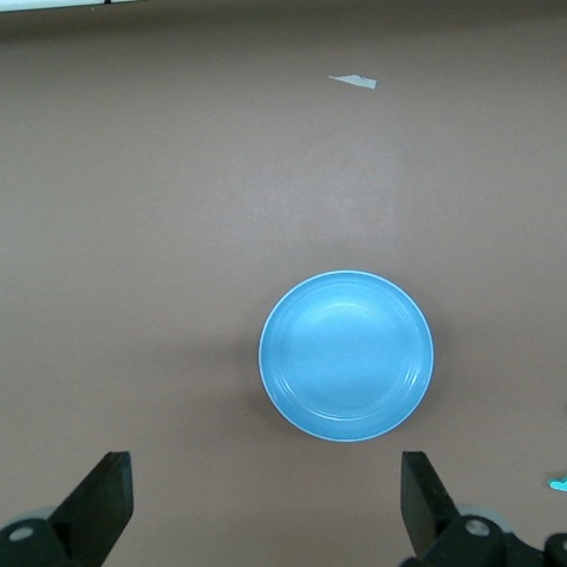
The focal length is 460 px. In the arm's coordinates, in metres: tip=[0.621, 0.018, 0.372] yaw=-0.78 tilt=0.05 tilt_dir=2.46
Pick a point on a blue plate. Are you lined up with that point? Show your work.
Blue plate: pixel (346, 351)
Going straight down, the gripper lands at: (304, 312)
Offset right in the image ≈ 0.050 m
Offset up in the image ≈ -0.048 m
Image right, in the arm's axes = (cos(yaw), sin(yaw)) = (cos(-0.78), sin(-0.78)) = (0.711, -0.703)
Image up, in the arm's axes = (-sin(yaw), cos(yaw)) = (0.703, 0.711)
Move = offset right × image right + offset up × image up = 0.050 × (0.711, -0.703) + (-0.048) × (0.703, 0.711) = (0.002, -0.069) m
Target = tip + move = (0.621, 0.018) + (0.002, -0.069) = (0.623, -0.051) m
Length of the move = √(0.002² + (-0.069)²) = 0.069 m
Lined up (within 0.02 m)? 0.069 ≥ 0.02, so no
